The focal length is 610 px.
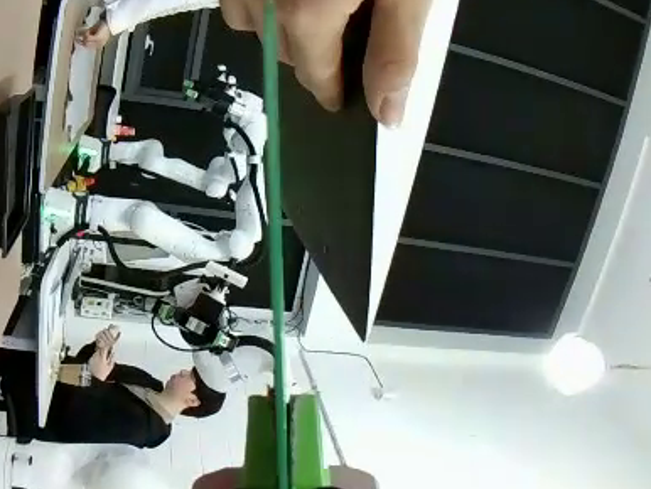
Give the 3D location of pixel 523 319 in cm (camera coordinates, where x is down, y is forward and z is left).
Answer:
(78.1, 619.9, -210.3)

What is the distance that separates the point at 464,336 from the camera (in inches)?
237.02

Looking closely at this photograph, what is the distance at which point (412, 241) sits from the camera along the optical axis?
5.494m

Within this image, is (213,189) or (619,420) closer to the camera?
(213,189)

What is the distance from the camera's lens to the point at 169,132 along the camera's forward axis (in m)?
4.661

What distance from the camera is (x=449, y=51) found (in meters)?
4.850

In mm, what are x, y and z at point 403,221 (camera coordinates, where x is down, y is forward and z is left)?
(-203, 5381, -697)

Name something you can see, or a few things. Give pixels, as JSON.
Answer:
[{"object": "board", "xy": [275, 272]}]

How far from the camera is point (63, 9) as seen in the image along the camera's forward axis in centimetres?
147.8

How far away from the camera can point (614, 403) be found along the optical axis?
531.3 cm

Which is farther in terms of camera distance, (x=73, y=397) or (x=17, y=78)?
(x=73, y=397)

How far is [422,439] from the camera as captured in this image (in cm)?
455.0

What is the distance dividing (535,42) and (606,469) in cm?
371.8

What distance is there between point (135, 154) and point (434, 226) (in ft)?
11.128

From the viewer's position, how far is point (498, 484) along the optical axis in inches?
166.26

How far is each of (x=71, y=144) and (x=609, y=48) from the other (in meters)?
4.948

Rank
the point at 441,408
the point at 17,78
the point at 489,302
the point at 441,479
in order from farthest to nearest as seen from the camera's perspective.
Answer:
the point at 489,302, the point at 441,408, the point at 441,479, the point at 17,78

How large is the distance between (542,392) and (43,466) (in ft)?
17.862
